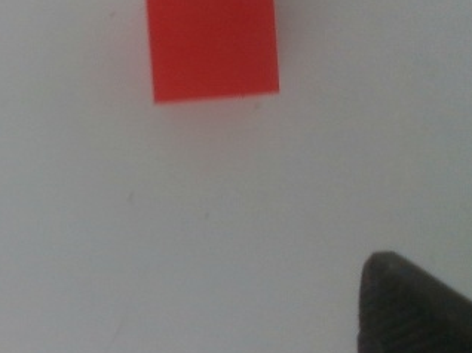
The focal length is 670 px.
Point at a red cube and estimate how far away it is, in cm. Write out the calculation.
Position in the image: (212, 22)
Edges: (150, 38), (273, 28)
Span in the image = sqrt((273 - 150)**2 + (38 - 28)**2) = 123 px
Actual span ~ 4.5 cm
Distance from the camera = focal length * actual span / span in the image = 670 * 4.5 / 123 = 24.5 cm
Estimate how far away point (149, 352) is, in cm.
31.4
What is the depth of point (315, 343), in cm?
31.0
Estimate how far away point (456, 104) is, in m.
0.301
